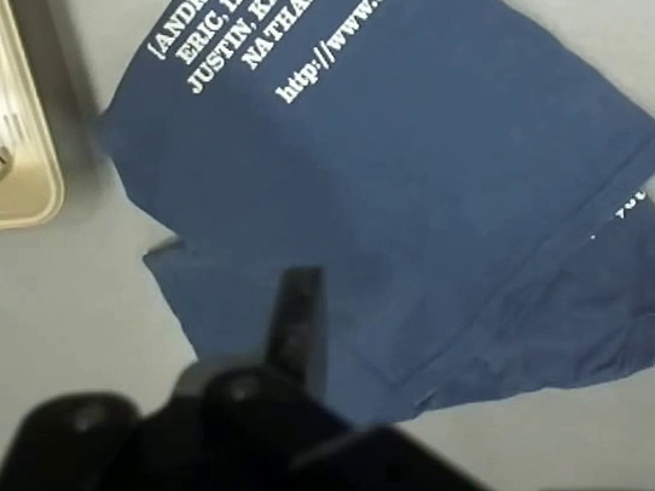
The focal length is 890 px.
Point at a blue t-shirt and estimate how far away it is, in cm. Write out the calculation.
Position in the image: (361, 127)
Endpoints: (163, 15), (509, 305)
Span in pixels = sqrt((509 - 163)^2 + (305 - 15)^2) = 451 px
True span ≈ 27.9 cm
Depth = focal length * true span / span in pixels = 890 * 27.9 / 451 = 55.1 cm
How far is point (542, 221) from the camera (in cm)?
54.2
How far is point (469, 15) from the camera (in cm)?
51.4
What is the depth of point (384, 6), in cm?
51.9
